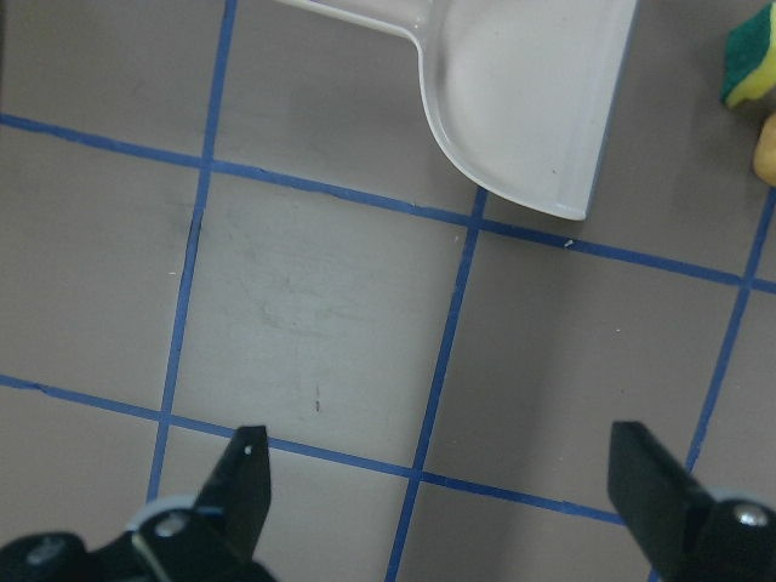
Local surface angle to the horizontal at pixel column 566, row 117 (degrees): 1
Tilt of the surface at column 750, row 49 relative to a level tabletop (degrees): 90
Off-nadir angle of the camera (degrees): 9
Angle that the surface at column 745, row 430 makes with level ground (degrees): 0
